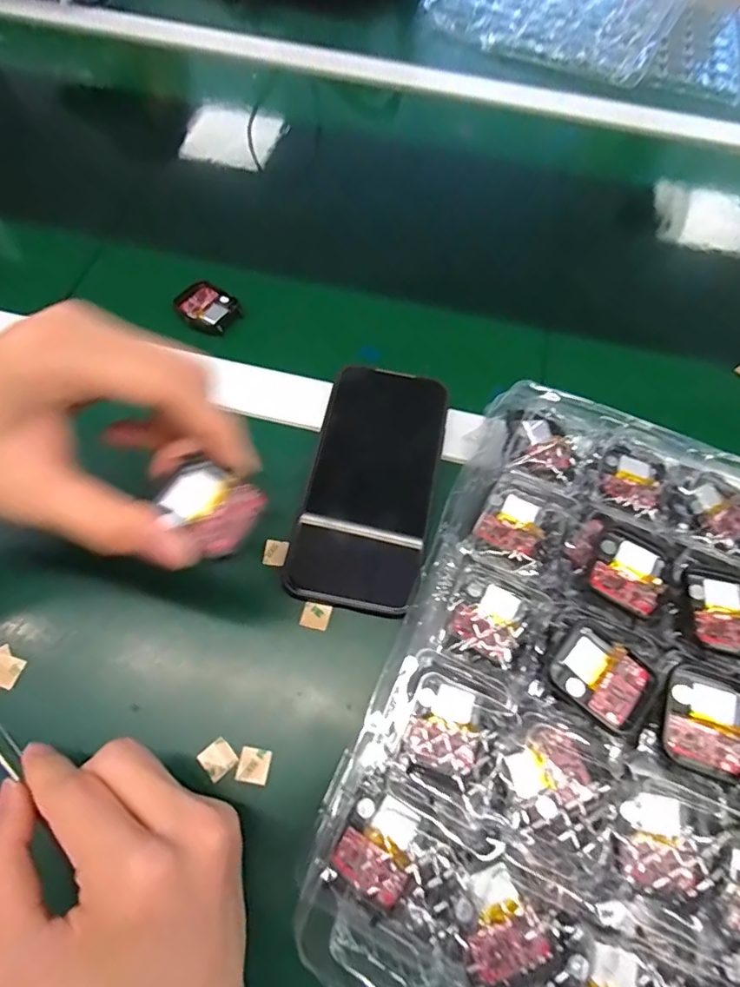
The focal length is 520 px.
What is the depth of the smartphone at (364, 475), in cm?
32.0
